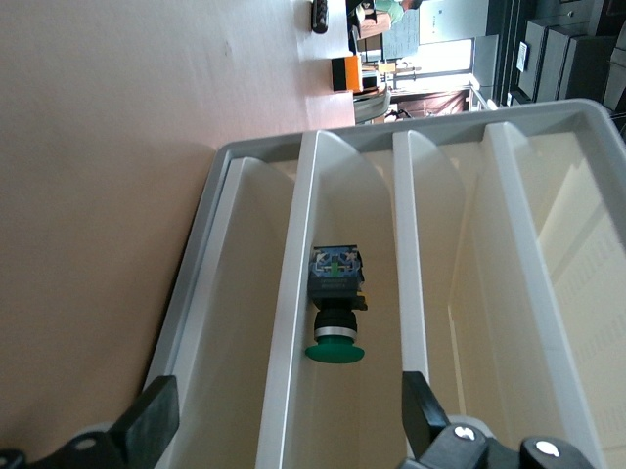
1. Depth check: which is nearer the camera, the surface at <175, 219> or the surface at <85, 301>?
Closer: the surface at <85, 301>
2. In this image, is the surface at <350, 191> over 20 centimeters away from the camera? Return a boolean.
true
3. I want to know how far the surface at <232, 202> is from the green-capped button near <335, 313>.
Best guess: 11.0 centimeters.
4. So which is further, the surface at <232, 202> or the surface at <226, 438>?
The surface at <232, 202>, by depth.
